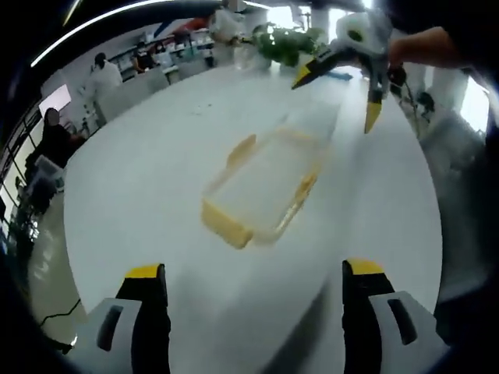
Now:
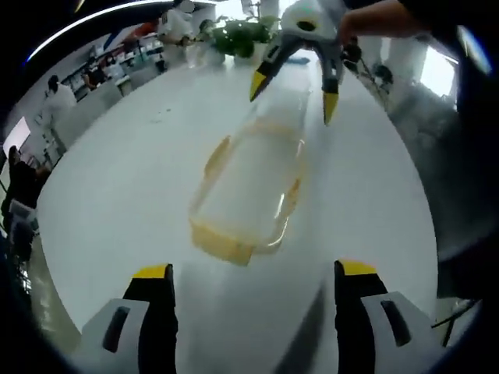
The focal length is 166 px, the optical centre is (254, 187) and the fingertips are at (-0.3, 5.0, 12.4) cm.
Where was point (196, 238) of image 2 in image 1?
[205, 216]
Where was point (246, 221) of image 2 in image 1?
[253, 210]
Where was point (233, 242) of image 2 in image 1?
[235, 225]
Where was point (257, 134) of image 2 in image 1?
[284, 138]
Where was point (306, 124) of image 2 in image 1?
[333, 137]
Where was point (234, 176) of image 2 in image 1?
[253, 170]
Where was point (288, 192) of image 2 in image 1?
[296, 191]
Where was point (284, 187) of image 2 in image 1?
[297, 187]
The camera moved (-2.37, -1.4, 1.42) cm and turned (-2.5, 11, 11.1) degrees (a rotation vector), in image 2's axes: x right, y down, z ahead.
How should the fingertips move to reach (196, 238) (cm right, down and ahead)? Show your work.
Match in image 1: (205, 216)
Lens distortion: too large to triangulate
Estimated depth: about 16.0 cm
Right of the camera: about -6.0 cm
Down from the camera: about 5.3 cm
From the fingertips = (right, down, depth) - fingertips = (-6.0, 5.3, 16.0) - (-0.3, 5.0, 12.4) = (-5.7, 0.3, 3.6) cm
If I closed now, would that point be between the fingertips? no
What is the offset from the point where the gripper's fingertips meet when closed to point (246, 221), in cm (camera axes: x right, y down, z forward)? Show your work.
Match in image 1: (253, 210)
Lens distortion: small
With the camera's turn undone = (253, 210) rotated by (2.5, -11, -11.1) degrees = (225, 206)
Disparity in x = 225 - 246 = -21 px
Pixels from centre = 225 - 254 = -29 px
Depth = (focal length * move right - pixels from centre * move ahead) / disparity = (166 * (-2.37) - (-29) * 1.42) / (-21) = (-393.42 - (-41.18)) / (-21) = -352.24 / (-21) = 16.8 cm
Right of the camera = (x - centre x) * depth / focal length = (246 - 254) * 16.8 / 166 = -0.8 cm
Down from the camera = (y - centre y) * depth / focal length = (221 - 187) * 16.8 / 166 = 3.4 cm
From the fingertips = (right, down, depth) - fingertips = (-0.8, 3.4, 16.8) - (-0.3, 5.0, 12.4) = (-0.5, -1.6, 4.4) cm
If I closed now, would that point be between the fingertips? no
